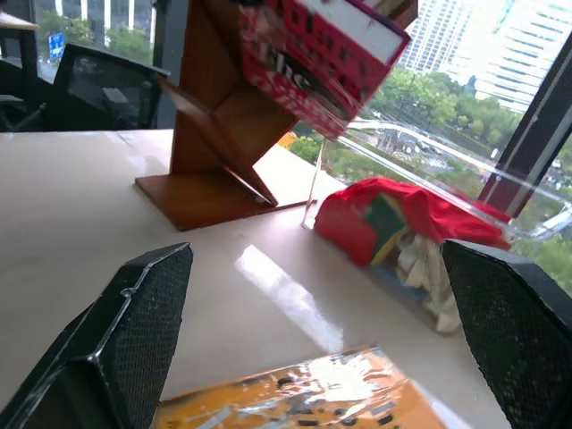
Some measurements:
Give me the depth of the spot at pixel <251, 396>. 26.9 centimeters
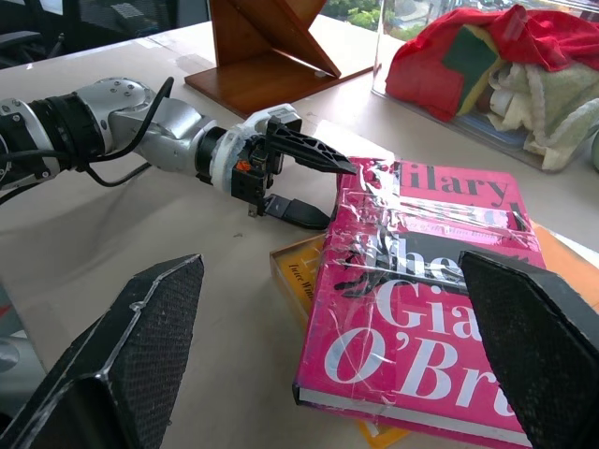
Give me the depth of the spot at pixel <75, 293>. 29.3 centimeters
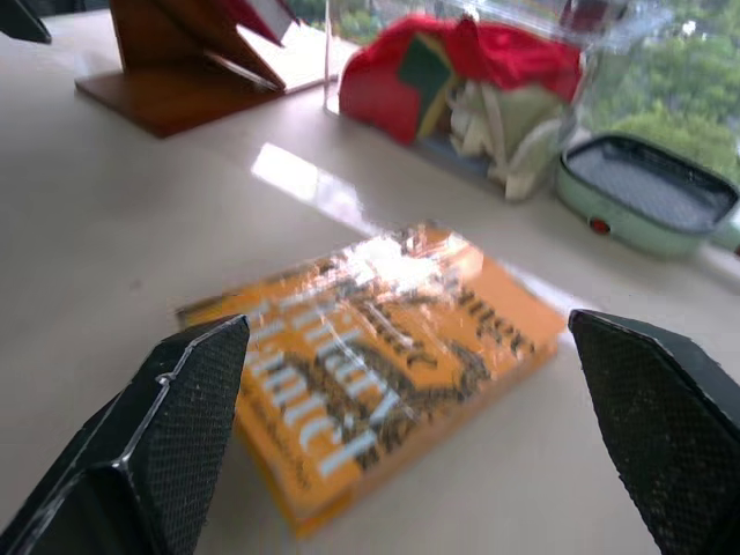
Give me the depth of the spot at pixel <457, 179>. 48.9 centimeters
